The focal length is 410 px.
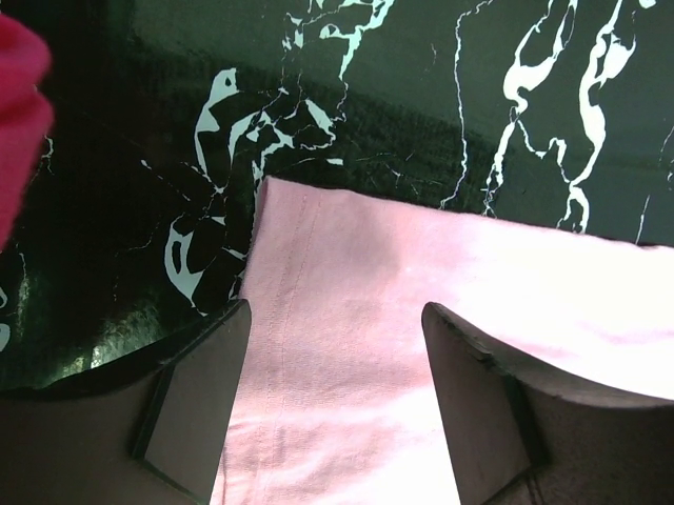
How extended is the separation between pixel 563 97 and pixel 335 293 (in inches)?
5.01

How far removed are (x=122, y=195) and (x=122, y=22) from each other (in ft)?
0.162

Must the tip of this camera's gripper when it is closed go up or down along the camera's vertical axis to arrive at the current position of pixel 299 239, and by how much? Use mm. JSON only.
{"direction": "up", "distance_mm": 26}

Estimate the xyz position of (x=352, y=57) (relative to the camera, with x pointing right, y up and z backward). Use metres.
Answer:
(0.005, 0.068, -0.139)

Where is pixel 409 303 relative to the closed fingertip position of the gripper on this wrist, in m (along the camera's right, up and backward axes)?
(0.032, -0.001, -0.028)

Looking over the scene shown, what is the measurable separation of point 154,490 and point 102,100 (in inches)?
4.15

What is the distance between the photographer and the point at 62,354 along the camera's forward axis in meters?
0.138

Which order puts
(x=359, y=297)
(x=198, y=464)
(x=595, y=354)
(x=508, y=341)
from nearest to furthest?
(x=198, y=464), (x=359, y=297), (x=508, y=341), (x=595, y=354)

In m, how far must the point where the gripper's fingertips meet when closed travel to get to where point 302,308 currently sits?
0.017

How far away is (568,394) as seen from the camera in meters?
0.066

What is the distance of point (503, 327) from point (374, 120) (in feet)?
0.396

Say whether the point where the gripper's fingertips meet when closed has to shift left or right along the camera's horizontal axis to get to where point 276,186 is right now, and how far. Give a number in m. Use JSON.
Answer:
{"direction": "left", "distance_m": 0.020}

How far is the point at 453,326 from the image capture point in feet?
0.368

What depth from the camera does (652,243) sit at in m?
0.221

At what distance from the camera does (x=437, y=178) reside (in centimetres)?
16.5

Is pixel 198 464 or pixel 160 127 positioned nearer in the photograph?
pixel 198 464

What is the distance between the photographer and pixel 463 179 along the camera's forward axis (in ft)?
0.553

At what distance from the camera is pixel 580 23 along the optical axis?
164 millimetres

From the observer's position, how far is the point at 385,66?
14.4 cm

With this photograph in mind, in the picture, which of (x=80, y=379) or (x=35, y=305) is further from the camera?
(x=35, y=305)

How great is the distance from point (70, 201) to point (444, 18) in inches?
5.51

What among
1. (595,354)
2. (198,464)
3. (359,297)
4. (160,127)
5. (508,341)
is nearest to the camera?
(198,464)

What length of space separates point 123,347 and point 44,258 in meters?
0.039

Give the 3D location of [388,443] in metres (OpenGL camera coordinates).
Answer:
(0.024, -0.091, -0.199)

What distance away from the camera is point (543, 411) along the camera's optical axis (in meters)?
0.060

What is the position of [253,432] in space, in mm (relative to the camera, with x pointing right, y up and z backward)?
(-36, -74, -171)
